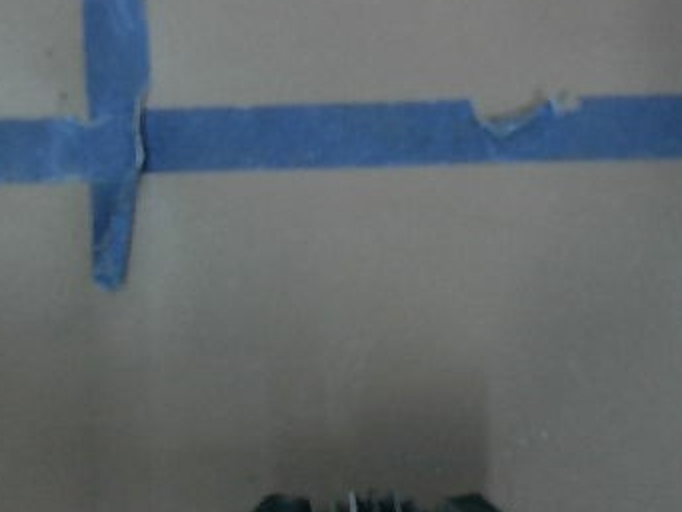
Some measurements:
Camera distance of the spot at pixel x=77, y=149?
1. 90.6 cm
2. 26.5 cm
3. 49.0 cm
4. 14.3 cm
4. 14.3 cm
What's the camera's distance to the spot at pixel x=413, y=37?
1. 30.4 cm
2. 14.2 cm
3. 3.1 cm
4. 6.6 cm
2. 14.2 cm
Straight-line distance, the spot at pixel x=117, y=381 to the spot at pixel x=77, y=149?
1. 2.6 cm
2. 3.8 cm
2. 3.8 cm
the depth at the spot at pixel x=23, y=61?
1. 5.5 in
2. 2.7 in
1. 5.5 in
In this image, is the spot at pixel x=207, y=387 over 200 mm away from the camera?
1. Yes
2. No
2. No
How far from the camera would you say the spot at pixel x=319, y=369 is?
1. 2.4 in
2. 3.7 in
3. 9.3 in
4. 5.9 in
4. 5.9 in
